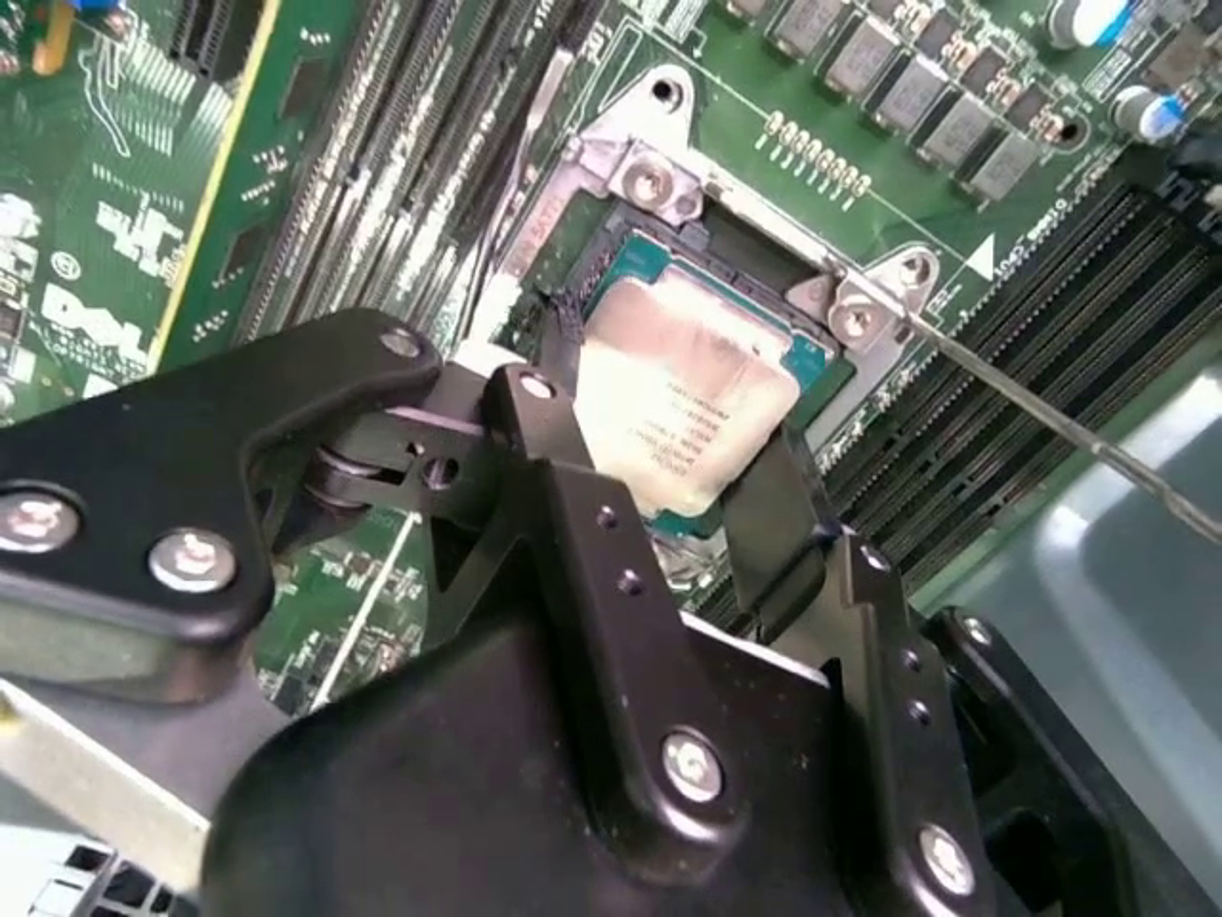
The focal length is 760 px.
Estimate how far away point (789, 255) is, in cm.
14.1
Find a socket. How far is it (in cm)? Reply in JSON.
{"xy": [631, 182], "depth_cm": 13.2}
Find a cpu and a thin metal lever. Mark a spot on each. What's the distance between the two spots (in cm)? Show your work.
Cpu: pixel (688, 392), depth ≈ 14.4 cm
Thin metal lever: pixel (1032, 409), depth ≈ 10.9 cm
Difference across the image ≈ 4.7 cm
Depth difference = 14.4 - 10.9 = 3.5 cm
Straight-line distance = √(difference across the image² + depth difference²) = √(4.7² + 3.5²) = 5.9 cm
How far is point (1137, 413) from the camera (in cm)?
15.5
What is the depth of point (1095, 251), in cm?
13.8
